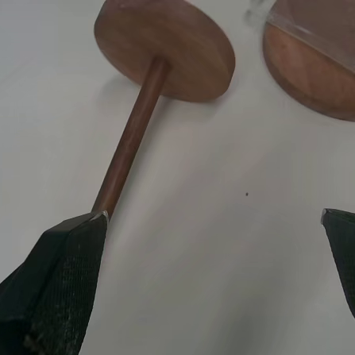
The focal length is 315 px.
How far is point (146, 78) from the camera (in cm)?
18.7
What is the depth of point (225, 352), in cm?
16.7
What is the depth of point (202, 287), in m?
0.184
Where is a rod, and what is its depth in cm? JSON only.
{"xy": [129, 143], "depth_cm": 18.3}
